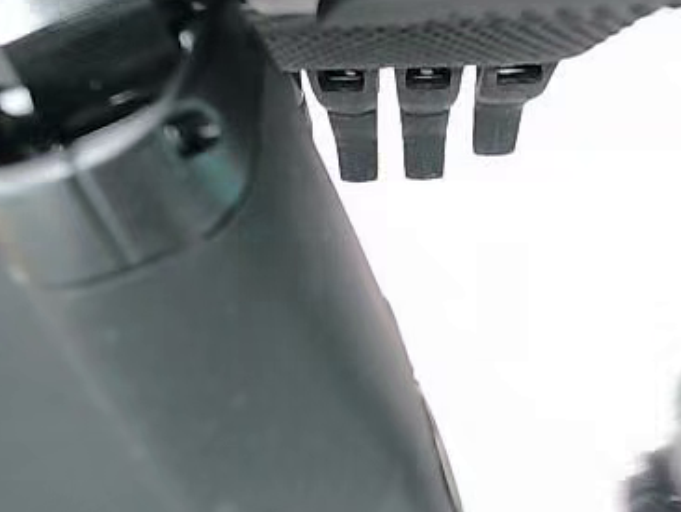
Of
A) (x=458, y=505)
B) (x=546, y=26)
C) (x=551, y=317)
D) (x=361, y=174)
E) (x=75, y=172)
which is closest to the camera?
(x=75, y=172)

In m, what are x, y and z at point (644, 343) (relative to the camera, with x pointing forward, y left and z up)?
(0.432, -0.234, -0.066)

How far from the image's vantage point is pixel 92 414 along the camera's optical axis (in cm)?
45.2

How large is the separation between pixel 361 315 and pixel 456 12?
0.130 feet

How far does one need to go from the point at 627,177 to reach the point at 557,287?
0.106 metres

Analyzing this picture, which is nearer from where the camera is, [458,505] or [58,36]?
[58,36]

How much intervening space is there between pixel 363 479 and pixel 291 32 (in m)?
0.060

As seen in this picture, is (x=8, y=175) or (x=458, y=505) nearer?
(x=8, y=175)

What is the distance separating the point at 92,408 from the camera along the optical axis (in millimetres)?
455

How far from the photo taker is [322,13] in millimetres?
68

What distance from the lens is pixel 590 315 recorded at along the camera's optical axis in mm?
456

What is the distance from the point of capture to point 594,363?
1.478ft

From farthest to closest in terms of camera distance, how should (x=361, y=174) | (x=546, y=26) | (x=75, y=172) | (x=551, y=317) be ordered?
(x=551, y=317), (x=361, y=174), (x=546, y=26), (x=75, y=172)

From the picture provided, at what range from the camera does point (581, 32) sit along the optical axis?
0.073 meters

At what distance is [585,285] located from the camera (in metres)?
0.460

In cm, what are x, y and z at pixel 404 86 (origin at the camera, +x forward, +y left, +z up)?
(13.1, -1.5, 4.1)

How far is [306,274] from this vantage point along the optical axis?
0.065m

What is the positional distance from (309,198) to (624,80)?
0.482 m

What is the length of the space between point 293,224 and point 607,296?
1.465 ft

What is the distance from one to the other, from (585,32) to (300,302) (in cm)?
5.2

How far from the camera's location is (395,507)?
0.081m

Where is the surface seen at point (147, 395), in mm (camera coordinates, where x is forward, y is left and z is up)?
(62, 21, -15)

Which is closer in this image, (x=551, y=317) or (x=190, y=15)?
(x=190, y=15)
